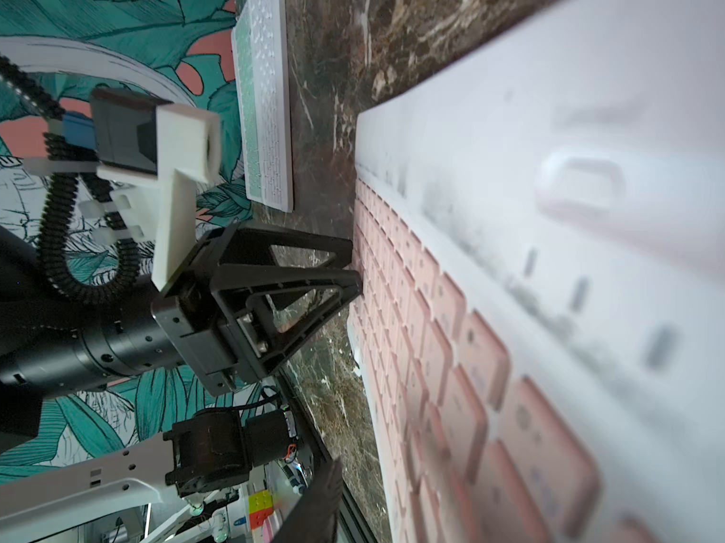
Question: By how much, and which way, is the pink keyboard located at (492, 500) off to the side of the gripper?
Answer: right by 20 millimetres

